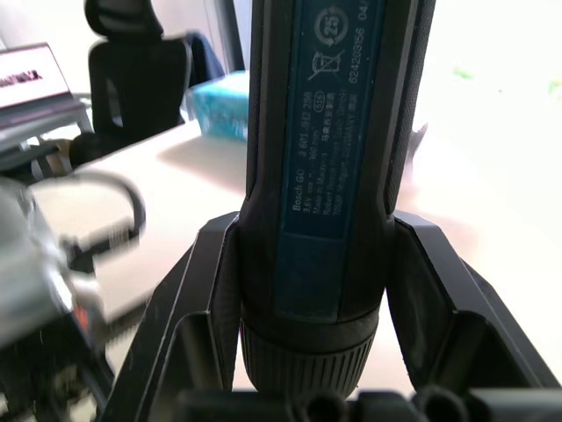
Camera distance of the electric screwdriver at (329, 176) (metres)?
0.067 metres.
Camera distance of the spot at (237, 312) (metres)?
0.080 metres.
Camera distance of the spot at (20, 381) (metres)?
0.136 metres.
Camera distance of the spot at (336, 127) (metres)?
0.064 metres.
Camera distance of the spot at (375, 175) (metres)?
0.067 metres.
